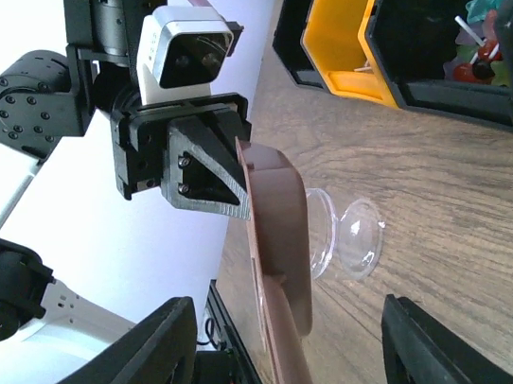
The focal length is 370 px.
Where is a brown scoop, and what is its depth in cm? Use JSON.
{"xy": [277, 227], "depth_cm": 13.9}
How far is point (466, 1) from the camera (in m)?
0.273
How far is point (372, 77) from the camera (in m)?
0.302
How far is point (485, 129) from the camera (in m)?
0.246
